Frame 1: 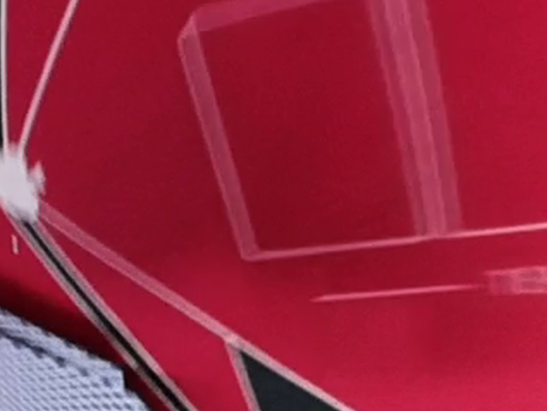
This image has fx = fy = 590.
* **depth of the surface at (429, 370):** 11.1cm
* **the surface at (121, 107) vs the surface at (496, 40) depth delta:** 2.4cm
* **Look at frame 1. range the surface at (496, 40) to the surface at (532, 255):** 3.8cm
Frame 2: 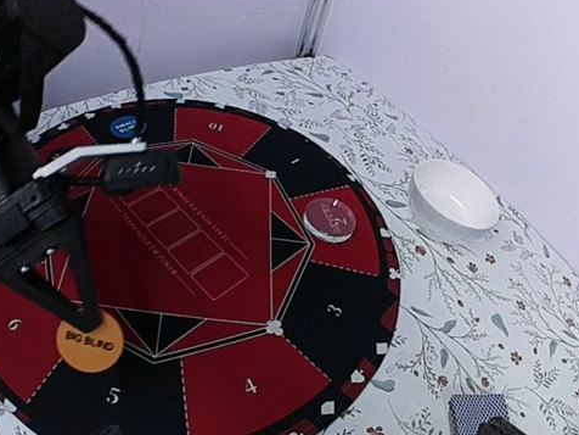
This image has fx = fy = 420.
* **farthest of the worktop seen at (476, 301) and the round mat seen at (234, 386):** the worktop
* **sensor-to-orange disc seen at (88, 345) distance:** 25.2cm
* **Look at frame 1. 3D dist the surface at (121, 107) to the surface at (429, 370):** 7.9cm
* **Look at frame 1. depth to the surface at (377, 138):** 9.6cm
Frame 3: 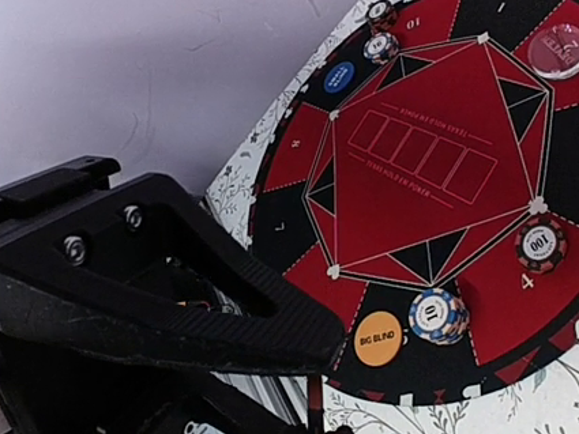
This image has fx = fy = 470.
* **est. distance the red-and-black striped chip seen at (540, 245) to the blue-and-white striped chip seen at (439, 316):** 9.2cm
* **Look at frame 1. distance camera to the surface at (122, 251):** 12.2cm
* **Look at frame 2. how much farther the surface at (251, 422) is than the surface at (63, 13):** 12.3cm
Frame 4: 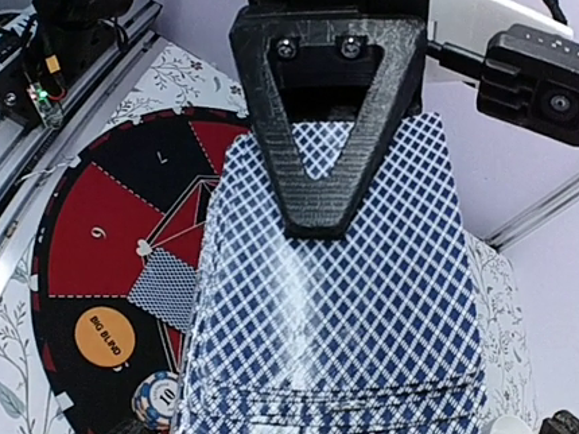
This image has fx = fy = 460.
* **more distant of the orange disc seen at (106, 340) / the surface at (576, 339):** the surface at (576, 339)
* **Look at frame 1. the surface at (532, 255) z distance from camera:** 9.5cm
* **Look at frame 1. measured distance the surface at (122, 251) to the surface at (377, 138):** 5.9cm
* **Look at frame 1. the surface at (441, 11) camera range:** 8.5cm
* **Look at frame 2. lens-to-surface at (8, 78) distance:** 18.3cm
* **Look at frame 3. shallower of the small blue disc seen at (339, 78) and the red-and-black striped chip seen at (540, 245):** the red-and-black striped chip
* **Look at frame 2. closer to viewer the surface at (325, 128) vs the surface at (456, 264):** the surface at (456, 264)
